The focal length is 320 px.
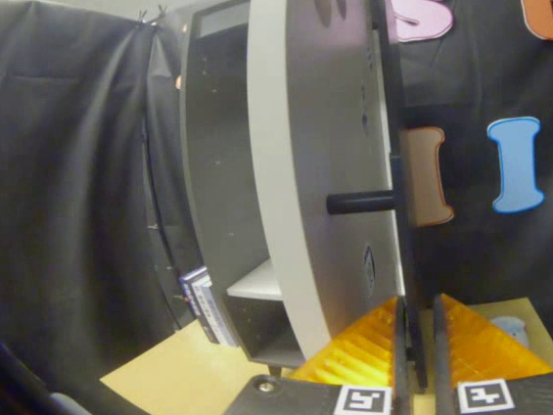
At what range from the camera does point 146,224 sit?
121.2 centimetres

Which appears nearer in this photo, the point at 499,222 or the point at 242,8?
the point at 242,8

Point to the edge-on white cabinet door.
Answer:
(316, 133)

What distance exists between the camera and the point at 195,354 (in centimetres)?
88.1

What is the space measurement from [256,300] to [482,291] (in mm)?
608

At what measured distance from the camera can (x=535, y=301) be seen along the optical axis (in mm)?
672

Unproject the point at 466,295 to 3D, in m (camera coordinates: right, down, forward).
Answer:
(0.506, 0.304, 0.763)

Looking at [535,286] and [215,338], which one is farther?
[215,338]

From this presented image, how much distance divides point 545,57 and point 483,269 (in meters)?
0.685

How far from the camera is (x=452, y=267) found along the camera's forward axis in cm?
75.4

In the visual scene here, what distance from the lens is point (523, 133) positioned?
57.3cm

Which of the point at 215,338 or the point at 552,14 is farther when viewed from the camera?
the point at 215,338

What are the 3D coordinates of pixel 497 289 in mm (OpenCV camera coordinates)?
(585, 288, 716)

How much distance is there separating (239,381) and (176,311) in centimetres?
65.4

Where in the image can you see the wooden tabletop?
(193, 382)

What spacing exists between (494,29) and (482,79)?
16.4cm

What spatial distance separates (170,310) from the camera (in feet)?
4.169

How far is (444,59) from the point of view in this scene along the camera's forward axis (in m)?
0.612

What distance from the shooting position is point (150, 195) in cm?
120.2
